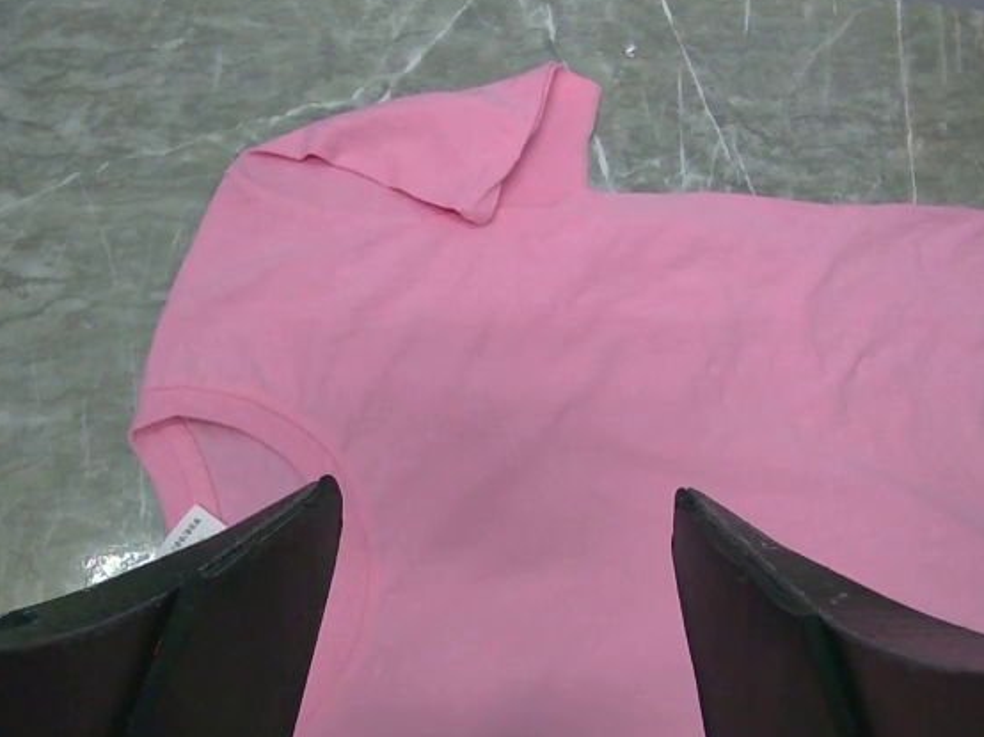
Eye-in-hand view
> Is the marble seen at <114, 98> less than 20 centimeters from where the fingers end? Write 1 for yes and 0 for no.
0
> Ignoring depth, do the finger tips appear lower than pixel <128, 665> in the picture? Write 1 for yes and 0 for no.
0.
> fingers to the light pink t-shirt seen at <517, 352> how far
Approximately 0.257 meters.
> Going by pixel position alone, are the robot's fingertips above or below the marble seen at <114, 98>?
Below.
